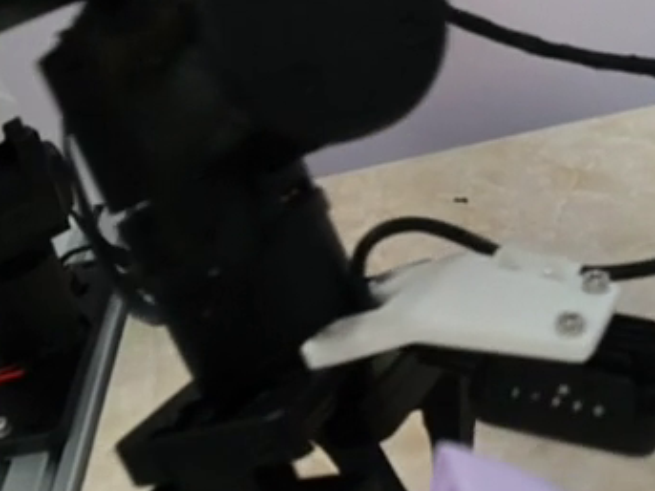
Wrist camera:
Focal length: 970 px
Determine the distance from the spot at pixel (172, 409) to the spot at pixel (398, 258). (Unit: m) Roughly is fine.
0.34 m
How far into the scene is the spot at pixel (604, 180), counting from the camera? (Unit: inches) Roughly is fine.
24 in
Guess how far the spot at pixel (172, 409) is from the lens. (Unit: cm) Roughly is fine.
27 cm
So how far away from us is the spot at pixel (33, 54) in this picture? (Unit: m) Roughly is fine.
0.73 m
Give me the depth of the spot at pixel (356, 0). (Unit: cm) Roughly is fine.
19 cm
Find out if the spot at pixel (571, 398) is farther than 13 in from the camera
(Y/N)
N
